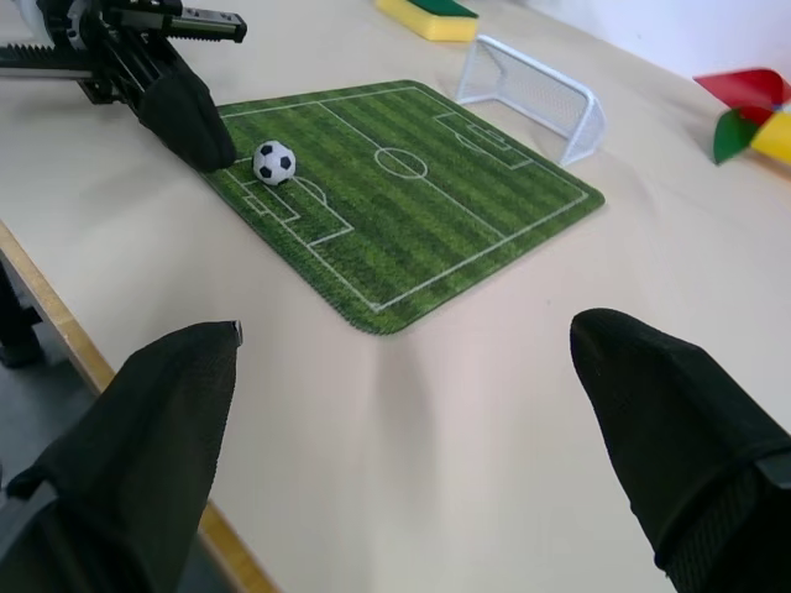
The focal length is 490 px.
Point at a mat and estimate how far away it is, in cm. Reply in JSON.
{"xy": [433, 209], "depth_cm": 27.9}
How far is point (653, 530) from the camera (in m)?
0.07
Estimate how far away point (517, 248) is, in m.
0.27
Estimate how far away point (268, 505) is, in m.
0.15
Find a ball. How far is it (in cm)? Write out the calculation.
Pixel: (276, 161)
Edges: (252, 163), (296, 163)
Size in pixels = 296 - 252 = 44 px
Real size ~ 2.2 cm
Depth = focal length * real size / size in pixels = 490 * 2.2 / 44 = 24.5 cm
